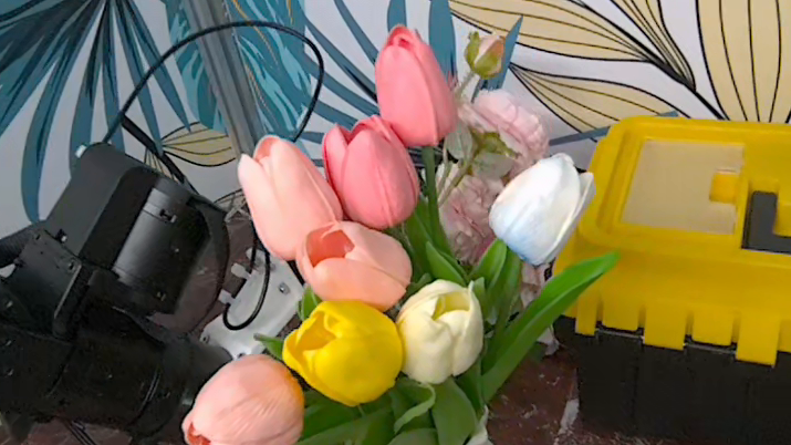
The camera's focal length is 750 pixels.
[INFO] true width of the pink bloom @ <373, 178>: 3.3 centimeters.
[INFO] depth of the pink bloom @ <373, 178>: 30.0 centimeters.
